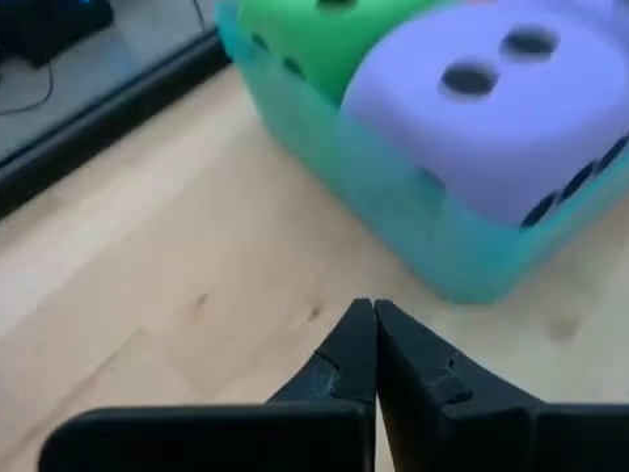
Where along the depth axis is the surface at (x=287, y=349), counting from the camera (centimeters)? -> Close to 17.5 cm.
The surface at (x=46, y=26) vs the surface at (x=471, y=266), which is nearer the lens? -> The surface at (x=471, y=266), it seems.
Find the real distance, not the image one, between the surface at (x=209, y=209) and the surface at (x=299, y=57). Report lengths in centimeters. -> Estimated: 9.6 cm.
Find the depth of the surface at (x=388, y=122). Report lengths in centimeters. -> Somewhere near 13.5 cm.
If you stretched a string from the surface at (x=388, y=122) straight to the surface at (x=287, y=349), how long would it be (centimeters)? -> ~9.9 cm
Find the depth of the surface at (x=299, y=57). Report lengths in centimeters. -> The camera is 16.0 cm from the surface at (x=299, y=57).
